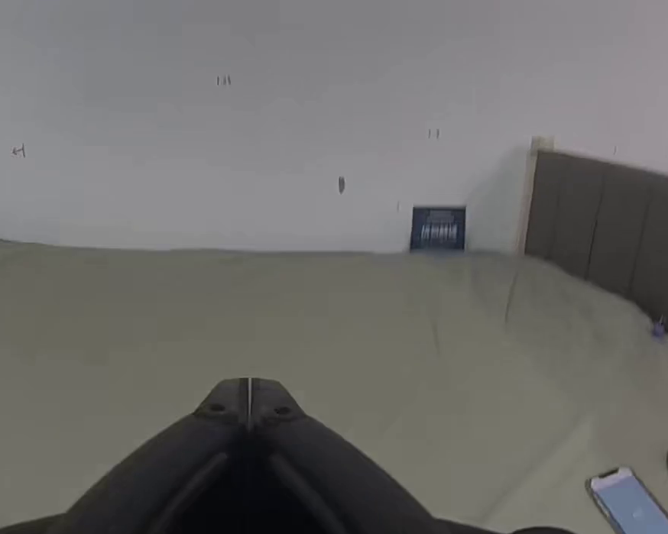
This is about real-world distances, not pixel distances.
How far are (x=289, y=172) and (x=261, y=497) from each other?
3.748ft

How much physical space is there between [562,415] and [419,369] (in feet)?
0.750

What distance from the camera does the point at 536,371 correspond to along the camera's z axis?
646 millimetres

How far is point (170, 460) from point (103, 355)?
0.618 meters

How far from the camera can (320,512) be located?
0.069 m

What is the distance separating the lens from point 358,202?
1243 millimetres

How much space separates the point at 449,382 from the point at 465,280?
424 mm

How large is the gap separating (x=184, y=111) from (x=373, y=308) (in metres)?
0.729

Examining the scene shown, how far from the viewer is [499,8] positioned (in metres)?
1.115

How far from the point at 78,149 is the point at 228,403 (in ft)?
4.070

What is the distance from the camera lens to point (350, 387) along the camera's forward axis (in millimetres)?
608

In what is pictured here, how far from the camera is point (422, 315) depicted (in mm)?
836

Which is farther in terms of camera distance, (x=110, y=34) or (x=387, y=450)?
(x=110, y=34)

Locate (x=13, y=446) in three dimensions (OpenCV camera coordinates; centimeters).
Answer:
(-35.1, 22.6, 38.3)

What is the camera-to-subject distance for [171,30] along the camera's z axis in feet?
3.264

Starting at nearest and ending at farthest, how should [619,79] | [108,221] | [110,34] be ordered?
[110,34]
[108,221]
[619,79]

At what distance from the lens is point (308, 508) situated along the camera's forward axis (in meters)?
0.072

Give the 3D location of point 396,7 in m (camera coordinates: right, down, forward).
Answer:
(0.202, -0.716, 1.073)

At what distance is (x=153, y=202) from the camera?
114.3 cm

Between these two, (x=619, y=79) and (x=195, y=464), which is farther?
(x=619, y=79)

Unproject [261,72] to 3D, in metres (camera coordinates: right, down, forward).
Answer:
(-0.188, -0.524, 1.077)

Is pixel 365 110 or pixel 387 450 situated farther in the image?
pixel 365 110

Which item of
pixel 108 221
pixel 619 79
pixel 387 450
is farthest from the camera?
pixel 619 79
